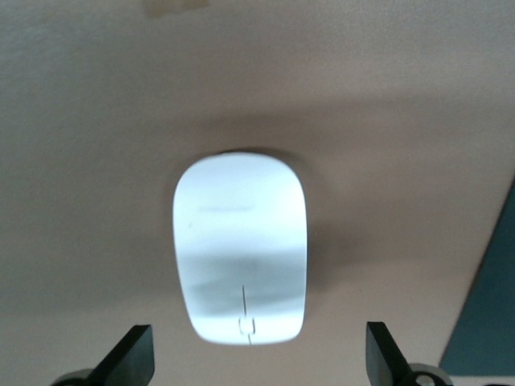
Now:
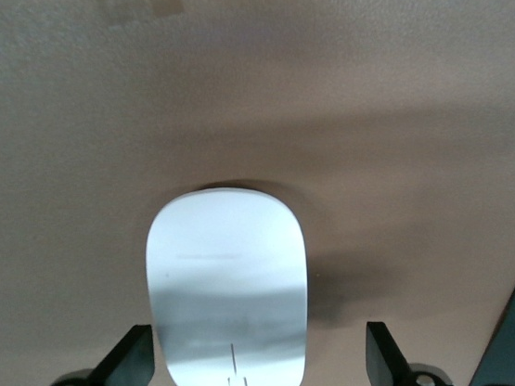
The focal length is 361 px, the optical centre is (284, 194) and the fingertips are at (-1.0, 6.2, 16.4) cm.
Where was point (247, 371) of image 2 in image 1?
[255, 317]
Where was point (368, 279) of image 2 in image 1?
[361, 243]
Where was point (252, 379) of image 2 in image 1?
[259, 325]
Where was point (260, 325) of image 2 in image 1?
[267, 277]
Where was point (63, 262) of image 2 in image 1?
[100, 218]
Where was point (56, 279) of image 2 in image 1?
[92, 234]
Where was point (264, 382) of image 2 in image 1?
[270, 328]
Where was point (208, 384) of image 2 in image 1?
[221, 328]
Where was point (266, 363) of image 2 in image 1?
[271, 314]
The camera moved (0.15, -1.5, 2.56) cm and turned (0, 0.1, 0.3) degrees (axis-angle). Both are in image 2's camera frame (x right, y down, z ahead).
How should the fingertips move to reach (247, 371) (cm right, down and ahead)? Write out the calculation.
Same point in image 1: (255, 317)
Lens distortion: small
Corrected for the turn = (255, 317) rotated by (0, -0.1, -0.3) degrees = (255, 317)
Disparity in y = 317 − 371 = -54 px
Pixels from centre = 317 − 194 = 123 px
Depth = (focal length × move down − pixels from centre × move ahead) / disparity = (361 × (-1.5) − 123 × 2.56) / (-54) = (-541.5 − 314.88) / (-54) = -856.38 / (-54) = 15.9 cm
Right of the camera = (x − centre x) × depth / focal length = (247 − 284) × 15.9 / 361 = -1.6 cm
Down from the camera = (y − centre y) × depth / focal length = (371 − 194) × 15.9 / 361 = 7.8 cm
Offset = (right, down, depth) − fingertips = (-1.6, 7.8, 15.9) − (-1.0, 6.2, 16.4) = (-0.6, 1.6, -0.5) cm
Between the fingers? maybe
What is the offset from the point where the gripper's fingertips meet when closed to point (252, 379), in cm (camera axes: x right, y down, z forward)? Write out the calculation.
Same point in image 1: (259, 325)
Lens distortion: small
Corrected for the turn = (259, 325) rotated by (0, -0.1, -0.3) degrees = (259, 325)
Disparity in y = 325 − 379 = -54 px
Pixels from centre = 325 − 194 = 131 px
Depth = (focal length × move down − pixels from centre × move ahead) / disparity = (361 × (-1.5) − 131 × 2.56) / (-54) = (-541.5 − 335.36) / (-54) = -876.86 / (-54) = 16.2 cm
Right of the camera = (x − centre x) × depth / focal length = (252 − 284) × 16.2 / 361 = -1.4 cm
Down from the camera = (y − centre y) × depth / focal length = (379 − 194) × 16.2 / 361 = 8.3 cm
Offset = (right, down, depth) − fingertips = (-1.4, 8.3, 16.2) − (-1.0, 6.2, 16.4) = (-0.4, 2.1, -0.2) cm
Between the fingers? no
